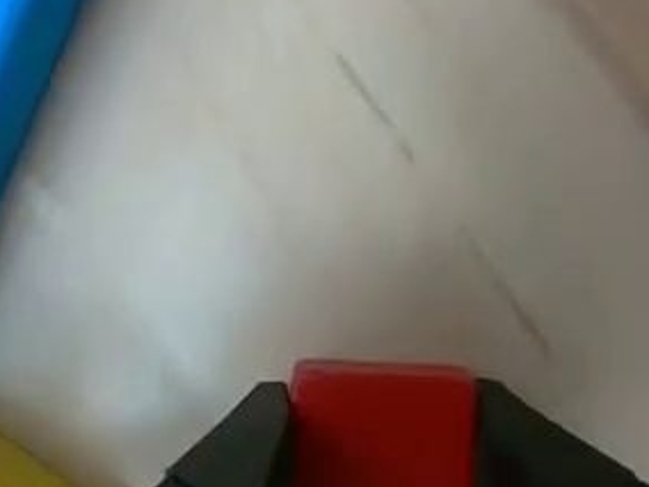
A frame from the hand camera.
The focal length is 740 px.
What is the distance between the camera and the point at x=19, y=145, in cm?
Somewhere near 10.5 centimeters.
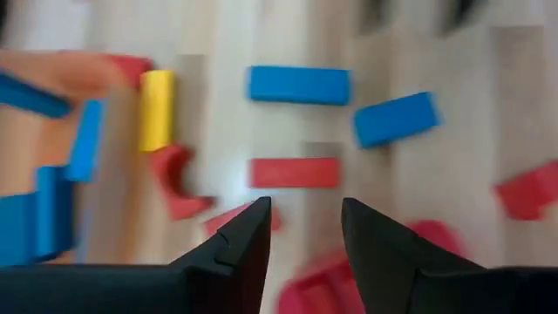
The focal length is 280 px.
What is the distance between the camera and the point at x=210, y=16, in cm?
Somewhere near 27.5 centimeters.
